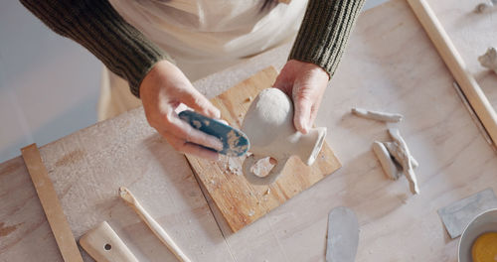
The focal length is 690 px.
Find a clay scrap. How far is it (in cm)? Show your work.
Position in the image: (405, 159)
Endpoints: (394, 128), (416, 193)
Size in pixels = √((416 − 394)² + (193 − 128)²) = 69 px
Actual size ≈ 12.5 cm
Distance = focal length × actual size ÷ size in pixels = 690 × 12.5 ÷ 69 = 125.0 cm
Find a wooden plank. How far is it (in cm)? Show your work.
Position in the image: (235, 185)
Endpoints: (247, 79), (260, 216)
Size in pixels = √((260 − 247)² + (216 − 79)²) = 138 px
Actual size ≈ 25.0 cm
Distance = focal length × actual size ÷ size in pixels = 690 × 25.0 ÷ 138 = 125.0 cm
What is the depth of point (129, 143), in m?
1.27
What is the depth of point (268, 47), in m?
1.41
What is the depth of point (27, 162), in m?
1.24
